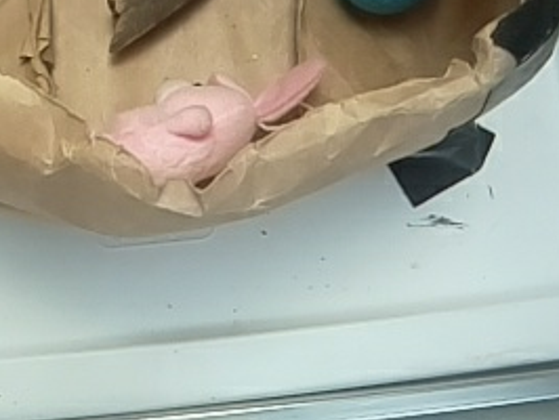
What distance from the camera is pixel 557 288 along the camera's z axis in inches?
12.41

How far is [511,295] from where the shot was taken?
1.018 ft

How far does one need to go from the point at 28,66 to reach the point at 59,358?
0.119 metres

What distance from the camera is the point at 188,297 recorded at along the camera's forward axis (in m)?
0.280

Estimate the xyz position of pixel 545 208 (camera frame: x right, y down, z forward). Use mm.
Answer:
(110, 0, 318)

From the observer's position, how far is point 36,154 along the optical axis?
15.3 centimetres

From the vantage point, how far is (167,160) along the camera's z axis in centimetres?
24.1

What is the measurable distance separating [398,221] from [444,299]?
3.7 cm

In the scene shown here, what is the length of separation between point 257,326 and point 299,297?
0.068ft

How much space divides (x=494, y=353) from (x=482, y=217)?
5.6cm

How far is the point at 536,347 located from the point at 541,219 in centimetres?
5.3

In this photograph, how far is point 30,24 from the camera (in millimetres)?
272

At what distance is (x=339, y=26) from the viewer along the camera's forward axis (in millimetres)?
300

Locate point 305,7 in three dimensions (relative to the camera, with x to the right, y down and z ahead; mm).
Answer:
(11, -83, 298)

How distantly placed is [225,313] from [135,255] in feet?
0.143

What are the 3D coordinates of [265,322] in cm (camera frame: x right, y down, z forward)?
(-0.5, 4.5, 28.6)

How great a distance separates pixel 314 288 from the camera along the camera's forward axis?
11.48 inches

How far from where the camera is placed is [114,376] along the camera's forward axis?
268 millimetres
